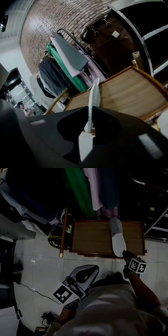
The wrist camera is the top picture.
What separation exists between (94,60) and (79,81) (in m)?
0.265

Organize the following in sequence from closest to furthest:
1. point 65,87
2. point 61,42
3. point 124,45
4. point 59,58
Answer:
point 124,45, point 61,42, point 59,58, point 65,87

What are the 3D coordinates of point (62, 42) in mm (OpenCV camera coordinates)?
(-190, -336, 324)

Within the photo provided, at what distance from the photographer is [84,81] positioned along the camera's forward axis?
475 millimetres

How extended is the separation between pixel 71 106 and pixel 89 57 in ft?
1.575

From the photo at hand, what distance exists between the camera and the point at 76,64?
1.186 feet

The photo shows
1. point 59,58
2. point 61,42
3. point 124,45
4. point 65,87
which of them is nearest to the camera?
point 124,45

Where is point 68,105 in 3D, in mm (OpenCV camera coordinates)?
(-169, 227, 505)

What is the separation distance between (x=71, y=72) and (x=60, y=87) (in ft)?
1.253

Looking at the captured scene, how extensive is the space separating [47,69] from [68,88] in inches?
16.84

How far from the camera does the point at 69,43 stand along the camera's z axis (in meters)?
0.324

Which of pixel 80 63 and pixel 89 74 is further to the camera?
pixel 89 74

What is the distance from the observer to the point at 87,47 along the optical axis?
1.612 feet

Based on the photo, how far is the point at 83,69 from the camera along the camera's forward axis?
1.212ft

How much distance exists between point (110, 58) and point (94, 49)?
5.59 inches

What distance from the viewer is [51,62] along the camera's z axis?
655 millimetres

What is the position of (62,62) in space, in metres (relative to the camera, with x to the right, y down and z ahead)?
(-0.213, -0.199, 0.444)

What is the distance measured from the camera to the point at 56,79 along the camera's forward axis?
67.3 centimetres

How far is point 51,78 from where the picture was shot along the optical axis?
0.639 metres

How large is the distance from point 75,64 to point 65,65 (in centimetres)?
9.9

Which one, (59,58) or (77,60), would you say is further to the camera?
(59,58)

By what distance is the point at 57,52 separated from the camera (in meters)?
0.428
